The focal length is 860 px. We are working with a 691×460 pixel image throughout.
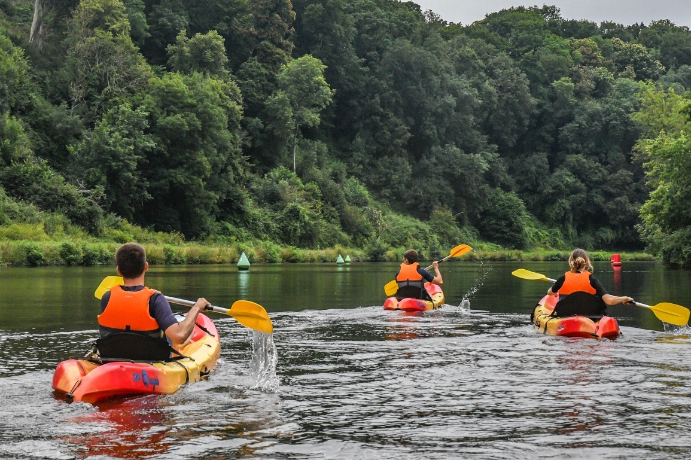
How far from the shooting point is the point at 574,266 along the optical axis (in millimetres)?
11132

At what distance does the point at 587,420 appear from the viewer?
6150 mm

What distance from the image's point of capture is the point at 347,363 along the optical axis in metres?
9.09

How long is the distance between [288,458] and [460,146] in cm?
6945

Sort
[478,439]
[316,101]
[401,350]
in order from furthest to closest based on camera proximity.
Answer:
[316,101] > [401,350] > [478,439]

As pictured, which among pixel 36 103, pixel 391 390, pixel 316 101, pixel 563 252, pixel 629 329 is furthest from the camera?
pixel 563 252

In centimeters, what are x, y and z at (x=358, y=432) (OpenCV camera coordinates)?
(8, 135, 583)

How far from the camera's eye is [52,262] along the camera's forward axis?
3353 centimetres

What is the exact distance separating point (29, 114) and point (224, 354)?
41.6 metres

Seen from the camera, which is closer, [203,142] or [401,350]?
[401,350]

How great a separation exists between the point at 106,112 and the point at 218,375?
1626 inches

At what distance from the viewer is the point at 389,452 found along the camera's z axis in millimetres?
5279

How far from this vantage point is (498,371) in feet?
28.0

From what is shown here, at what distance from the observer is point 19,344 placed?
33.6ft

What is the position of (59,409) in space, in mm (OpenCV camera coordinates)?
(-2119, 1328, 6507)

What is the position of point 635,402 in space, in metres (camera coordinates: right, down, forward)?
(2.29, 1.37, 6.85)

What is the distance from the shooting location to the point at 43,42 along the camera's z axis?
53.9 m

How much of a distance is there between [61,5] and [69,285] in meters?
40.1

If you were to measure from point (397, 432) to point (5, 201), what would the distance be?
120 ft

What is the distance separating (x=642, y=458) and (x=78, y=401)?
4127mm

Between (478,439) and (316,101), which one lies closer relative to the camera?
(478,439)

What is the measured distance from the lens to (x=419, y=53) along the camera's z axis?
68.6 metres

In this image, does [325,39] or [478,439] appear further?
[325,39]
